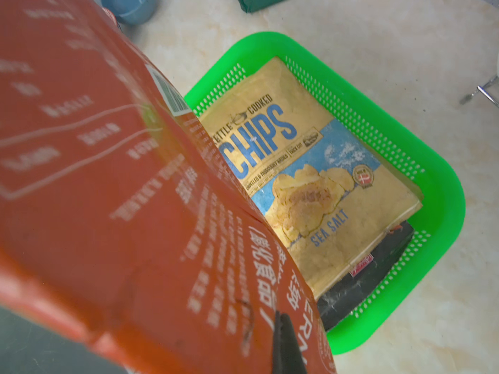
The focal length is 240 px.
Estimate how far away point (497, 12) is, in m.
0.391
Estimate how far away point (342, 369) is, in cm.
34.2
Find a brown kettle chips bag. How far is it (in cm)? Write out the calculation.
Pixel: (330, 198)
Endpoints: (230, 89), (369, 251)
Apparent size = sqrt((369 - 230)^2 + (251 - 89)^2) = 213 px
Actual size ≈ 28.2 cm
Depth = focal length * actual size / apparent size = 240 * 28.2 / 213 = 31.8 cm
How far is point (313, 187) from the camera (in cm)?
30.6
